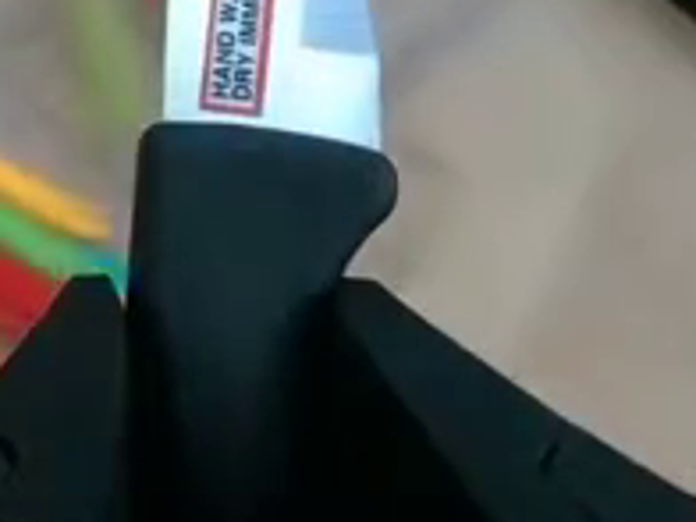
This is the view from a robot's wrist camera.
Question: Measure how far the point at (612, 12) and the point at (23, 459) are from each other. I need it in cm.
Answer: 56.8 centimetres

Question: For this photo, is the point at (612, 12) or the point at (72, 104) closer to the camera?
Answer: The point at (72, 104)

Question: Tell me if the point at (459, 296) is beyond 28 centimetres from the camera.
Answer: Yes

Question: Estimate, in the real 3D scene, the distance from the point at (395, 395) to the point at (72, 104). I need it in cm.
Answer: 33.5 centimetres

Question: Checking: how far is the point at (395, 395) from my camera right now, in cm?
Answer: 8.3 centimetres

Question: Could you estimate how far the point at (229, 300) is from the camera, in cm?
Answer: 9.2 centimetres

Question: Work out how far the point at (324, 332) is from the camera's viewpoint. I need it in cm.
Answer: 9.6 centimetres

